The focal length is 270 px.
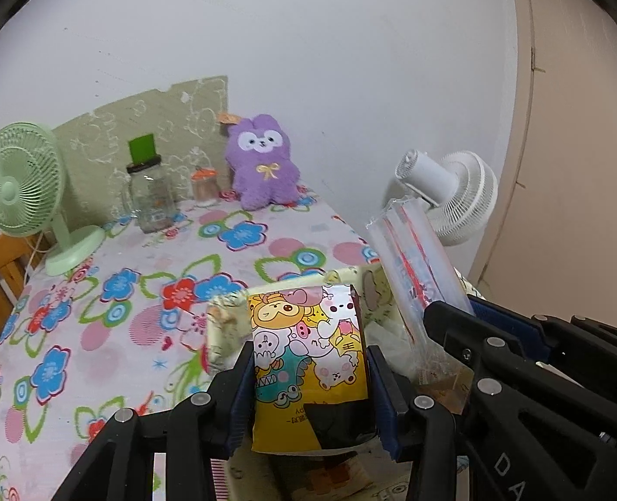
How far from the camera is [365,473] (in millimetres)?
124

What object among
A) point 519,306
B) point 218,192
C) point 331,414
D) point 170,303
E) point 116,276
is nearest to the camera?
point 331,414

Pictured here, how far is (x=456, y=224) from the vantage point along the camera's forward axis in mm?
584

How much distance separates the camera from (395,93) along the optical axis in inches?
24.82

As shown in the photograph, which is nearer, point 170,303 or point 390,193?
point 170,303

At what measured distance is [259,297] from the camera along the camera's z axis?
0.375ft

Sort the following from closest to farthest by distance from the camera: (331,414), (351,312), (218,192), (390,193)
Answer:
(331,414)
(351,312)
(218,192)
(390,193)

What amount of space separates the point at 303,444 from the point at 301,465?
0.090 meters

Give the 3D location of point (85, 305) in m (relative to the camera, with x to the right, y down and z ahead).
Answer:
(-0.339, 0.071, 0.294)

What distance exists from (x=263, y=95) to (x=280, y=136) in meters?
0.125

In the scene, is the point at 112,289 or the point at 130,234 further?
the point at 130,234

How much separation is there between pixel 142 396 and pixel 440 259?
277mm

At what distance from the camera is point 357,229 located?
83.4 cm

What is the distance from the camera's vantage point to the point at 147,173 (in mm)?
406

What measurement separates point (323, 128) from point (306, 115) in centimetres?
5.6

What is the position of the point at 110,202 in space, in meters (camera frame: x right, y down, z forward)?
(-0.475, -0.131, 0.510)

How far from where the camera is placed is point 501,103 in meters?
0.746

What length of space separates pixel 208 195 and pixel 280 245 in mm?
242

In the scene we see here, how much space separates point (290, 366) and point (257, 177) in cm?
45.1

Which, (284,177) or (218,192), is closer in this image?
(284,177)

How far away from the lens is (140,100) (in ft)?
1.412

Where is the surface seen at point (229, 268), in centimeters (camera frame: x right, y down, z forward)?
(-11.1, 2.4, 36.2)

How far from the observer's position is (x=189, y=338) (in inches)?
10.20
